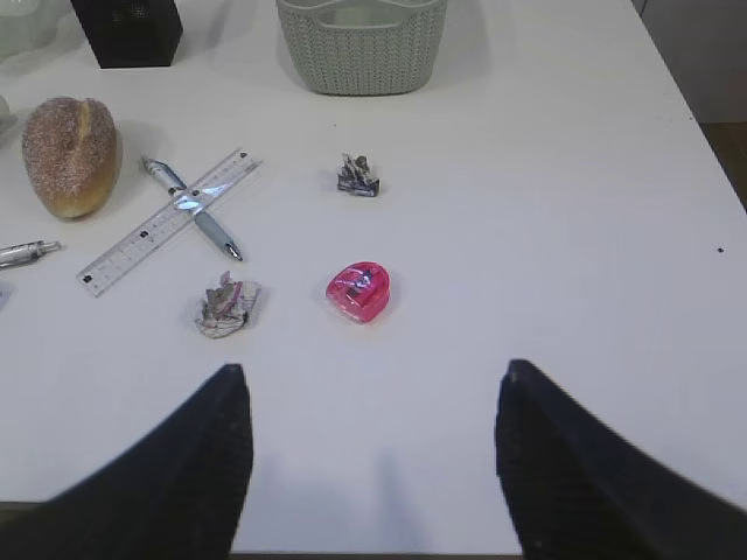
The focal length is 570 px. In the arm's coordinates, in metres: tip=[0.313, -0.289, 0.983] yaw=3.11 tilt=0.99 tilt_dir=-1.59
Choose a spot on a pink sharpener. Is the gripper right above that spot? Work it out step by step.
Pink sharpener: at (360, 291)
Spot straight below the gripper: (375, 527)
Gap right in the picture ≈ -0.006 m
Gap up in the picture ≈ 0.142 m
Picture right, in the arm's axes = (cos(yaw), sin(yaw)) = (cos(3.11), sin(3.11)) = (-1.000, 0.032)
Picture up, in the arm's axes = (-sin(yaw), cos(yaw)) = (-0.032, -1.000)
Move = gap right × picture right + gap up × picture up = -0.006 × (-1.000, 0.032) + 0.142 × (-0.032, -1.000) = (0.001, -0.142) m
New position = tip + move = (0.313, -0.289) + (0.001, -0.142) = (0.314, -0.431) m
Length of the move = √(0.001² + (-0.142)²) = 0.142 m
Lined up (within 0.02 m)? 0.142 ≥ 0.02, so no
